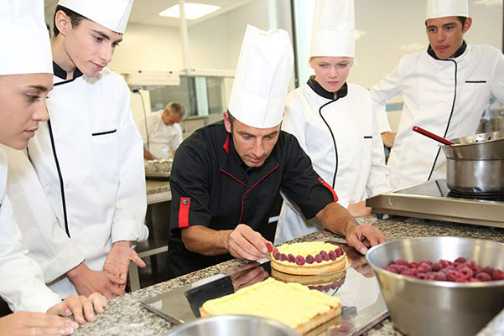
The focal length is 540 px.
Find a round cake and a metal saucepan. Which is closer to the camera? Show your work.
Round cake: pixel (309, 258), depth ≈ 129.2 cm
Metal saucepan: pixel (484, 162), depth ≈ 146.1 cm
Depths: 129.2 < 146.1
Answer: round cake
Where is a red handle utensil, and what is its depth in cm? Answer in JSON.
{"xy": [432, 136], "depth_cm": 157.2}
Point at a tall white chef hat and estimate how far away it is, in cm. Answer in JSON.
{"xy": [262, 78], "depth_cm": 159.9}
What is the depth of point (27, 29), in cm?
127.5
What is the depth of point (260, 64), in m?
1.59
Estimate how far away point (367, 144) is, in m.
2.09
